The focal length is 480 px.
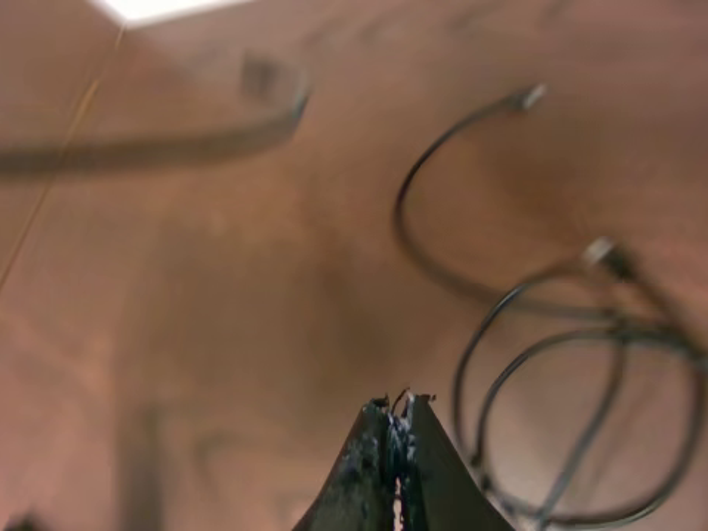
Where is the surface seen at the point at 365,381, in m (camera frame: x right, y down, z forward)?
(0.010, 0.094, 0.390)

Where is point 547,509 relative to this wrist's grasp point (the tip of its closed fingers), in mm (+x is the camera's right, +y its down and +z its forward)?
(116, 118, 195)

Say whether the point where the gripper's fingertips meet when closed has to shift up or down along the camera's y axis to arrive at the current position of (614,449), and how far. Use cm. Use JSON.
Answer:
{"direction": "down", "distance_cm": 7.7}

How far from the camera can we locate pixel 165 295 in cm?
57.1

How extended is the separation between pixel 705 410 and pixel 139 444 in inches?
20.00

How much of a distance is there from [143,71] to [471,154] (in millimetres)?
632

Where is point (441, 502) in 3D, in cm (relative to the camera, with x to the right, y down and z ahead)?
(1.1, 3.0, 6.1)

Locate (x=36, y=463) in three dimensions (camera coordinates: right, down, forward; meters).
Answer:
(-0.390, 0.244, 0.608)

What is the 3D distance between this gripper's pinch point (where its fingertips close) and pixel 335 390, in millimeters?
318

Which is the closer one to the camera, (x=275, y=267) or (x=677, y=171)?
(x=677, y=171)

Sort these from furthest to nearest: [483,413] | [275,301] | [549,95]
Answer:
[275,301] > [549,95] > [483,413]

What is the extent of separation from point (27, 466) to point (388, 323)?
0.53 m

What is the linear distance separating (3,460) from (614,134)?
80.1 cm

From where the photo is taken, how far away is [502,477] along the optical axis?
12.23 inches

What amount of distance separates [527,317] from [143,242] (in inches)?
19.59

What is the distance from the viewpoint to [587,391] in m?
0.30

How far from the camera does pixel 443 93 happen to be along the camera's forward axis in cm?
43.8

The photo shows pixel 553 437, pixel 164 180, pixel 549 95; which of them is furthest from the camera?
pixel 164 180

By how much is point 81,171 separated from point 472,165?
2.213 feet

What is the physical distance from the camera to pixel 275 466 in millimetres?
413

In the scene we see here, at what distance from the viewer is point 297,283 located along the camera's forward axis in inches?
18.27

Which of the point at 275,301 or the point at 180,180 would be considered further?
the point at 180,180

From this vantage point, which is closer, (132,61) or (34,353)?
(34,353)

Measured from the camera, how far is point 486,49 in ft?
1.40

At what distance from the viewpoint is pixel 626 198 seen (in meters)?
0.32

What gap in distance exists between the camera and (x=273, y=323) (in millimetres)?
464

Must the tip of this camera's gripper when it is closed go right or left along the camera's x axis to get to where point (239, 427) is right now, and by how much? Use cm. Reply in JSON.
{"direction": "left", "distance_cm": 11.0}
